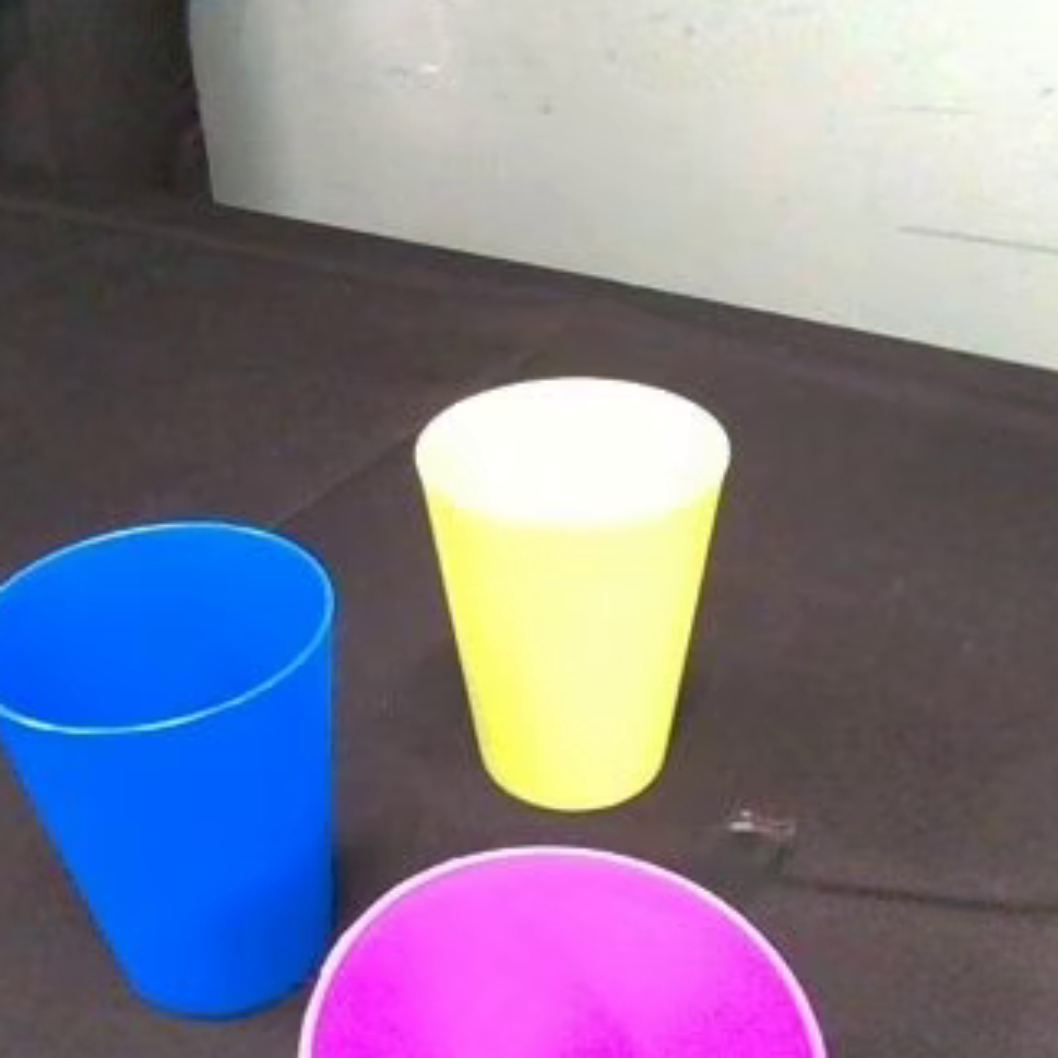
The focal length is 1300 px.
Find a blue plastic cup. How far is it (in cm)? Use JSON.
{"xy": [145, 666], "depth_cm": 25.9}
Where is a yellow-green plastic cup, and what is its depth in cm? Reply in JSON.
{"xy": [574, 486], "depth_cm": 29.4}
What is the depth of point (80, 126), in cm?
88.4
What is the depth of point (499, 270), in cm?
57.3
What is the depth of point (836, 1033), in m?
0.244
